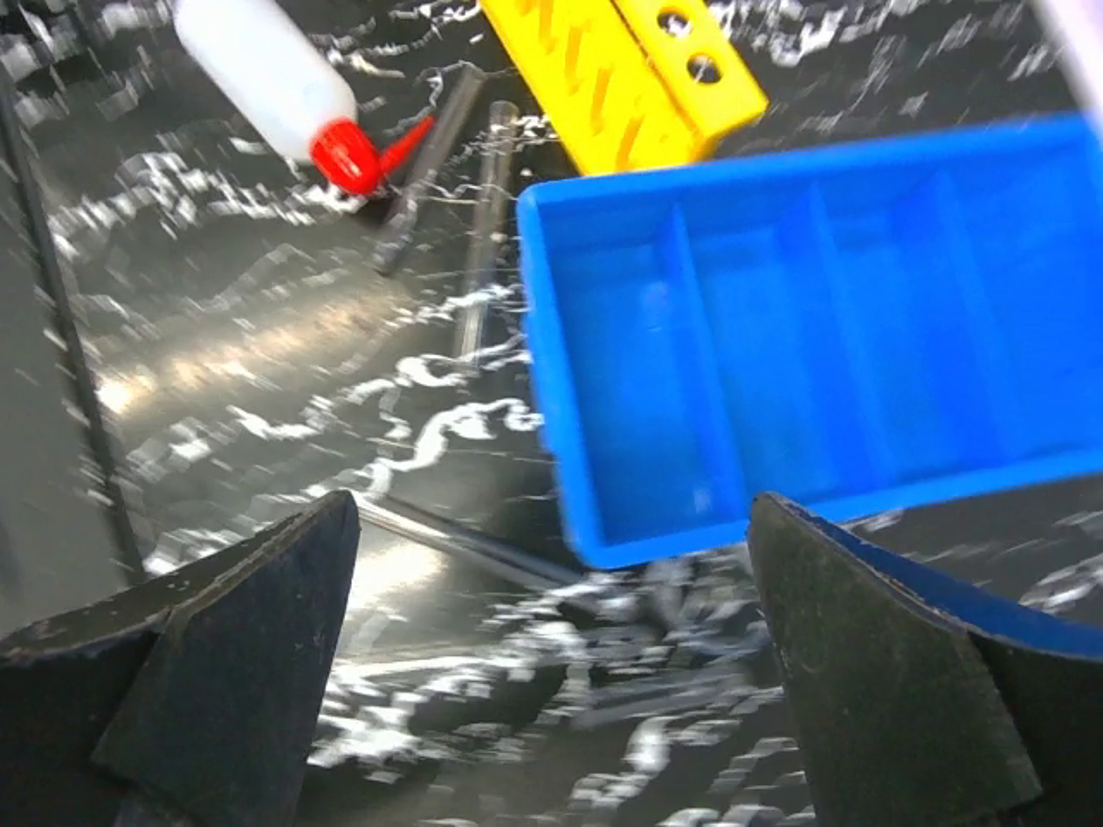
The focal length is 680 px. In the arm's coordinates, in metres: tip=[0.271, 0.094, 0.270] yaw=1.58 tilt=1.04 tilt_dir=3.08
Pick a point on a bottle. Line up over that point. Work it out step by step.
Bottle: at (247, 43)
Going straight down, the gripper lands at: (504, 524)
Gap right in the image ≈ -0.150 m
Gap up in the image ≈ 0.272 m
Image right, in the arm's axes = (cos(yaw), sin(yaw)) = (cos(1.58), sin(1.58)) = (-0.009, 1.000)
Image up, in the arm's axes = (-sin(yaw), cos(yaw)) = (-1.000, -0.009)
Move = gap right · image right + gap up · image up = -0.150 · (-0.009, 1.000) + 0.272 · (-1.000, -0.009) = (-0.271, -0.152) m
Goal = tip + move = (0.271, 0.094) + (-0.271, -0.152) = (0.000, -0.058) m
Length of the move = √((-0.271)² + (-0.152)²) = 0.311 m
Lined up already (within 0.02 m)? 0.311 ≥ 0.02, so no
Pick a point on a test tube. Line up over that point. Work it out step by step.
Test tube: at (400, 223)
Going straight down, the gripper lands at: (504, 524)
Gap right in the image ≈ -0.066 m
Gap up in the image ≈ 0.189 m
Image right, in the arm's axes = (cos(yaw), sin(yaw)) = (cos(1.58), sin(1.58)) = (-0.009, 1.000)
Image up, in the arm's axes = (-sin(yaw), cos(yaw)) = (-1.000, -0.009)
Move = gap right · image right + gap up · image up = -0.066 · (-0.009, 1.000) + 0.189 · (-1.000, -0.009) = (-0.188, -0.068) m
Goal = tip + move = (0.271, 0.094) + (-0.188, -0.068) = (0.083, 0.026) m
Length of the move = √((-0.188)² + (-0.068)²) = 0.200 m
Lined up already (within 0.02 m)? 0.200 ≥ 0.02, so no
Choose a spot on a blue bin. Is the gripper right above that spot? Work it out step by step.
Blue bin: at (905, 362)
Going straight down, the gripper lands at: (504, 524)
Gap right in the image ≈ 0.261 m
Gap up in the image ≈ 0.103 m
Image right, in the arm's axes = (cos(yaw), sin(yaw)) = (cos(1.58), sin(1.58)) = (-0.009, 1.000)
Image up, in the arm's axes = (-sin(yaw), cos(yaw)) = (-1.000, -0.009)
Move = gap right · image right + gap up · image up = 0.261 · (-0.009, 1.000) + 0.103 · (-1.000, -0.009) = (-0.105, 0.260) m
Goal = tip + move = (0.271, 0.094) + (-0.105, 0.260) = (0.166, 0.354) m
Length of the move = √((-0.105)² + 0.260²) = 0.280 m
Lined up (within 0.02 m)? 0.280 ≥ 0.02, so no
